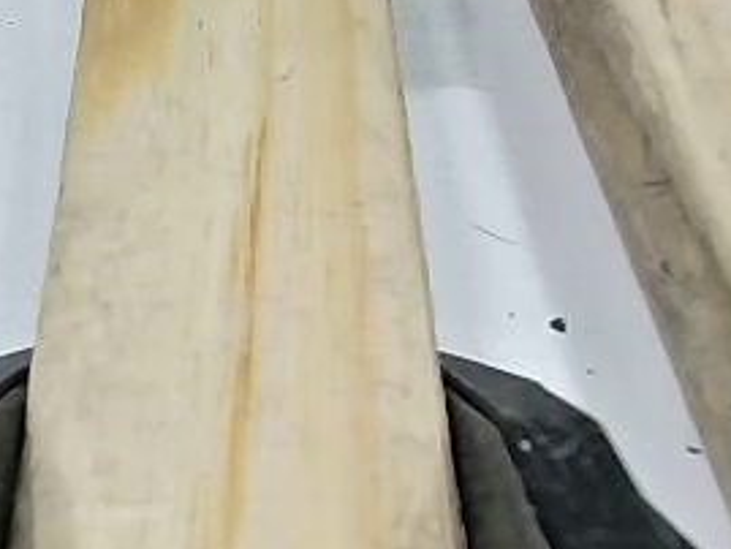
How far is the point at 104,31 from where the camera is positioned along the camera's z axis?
0.338ft

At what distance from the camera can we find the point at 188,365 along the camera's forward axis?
8.5 centimetres

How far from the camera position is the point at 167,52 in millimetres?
105

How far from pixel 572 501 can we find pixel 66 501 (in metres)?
0.046

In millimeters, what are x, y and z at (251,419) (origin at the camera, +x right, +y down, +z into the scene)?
(-12, 15, 84)

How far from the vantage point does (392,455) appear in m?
0.078

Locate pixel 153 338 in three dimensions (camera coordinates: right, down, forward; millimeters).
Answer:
(-22, 7, 84)

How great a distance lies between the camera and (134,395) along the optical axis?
0.269 feet

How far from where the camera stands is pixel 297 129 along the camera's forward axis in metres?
0.100

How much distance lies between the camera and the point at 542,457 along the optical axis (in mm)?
68

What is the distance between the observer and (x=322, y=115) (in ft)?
0.330

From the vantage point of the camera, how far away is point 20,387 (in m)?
0.074

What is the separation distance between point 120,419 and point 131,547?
0.043 feet

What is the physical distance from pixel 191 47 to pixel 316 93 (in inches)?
0.71

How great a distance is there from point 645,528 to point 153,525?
43 mm

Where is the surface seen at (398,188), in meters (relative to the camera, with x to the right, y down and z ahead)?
(0.003, -0.009, 0.094)
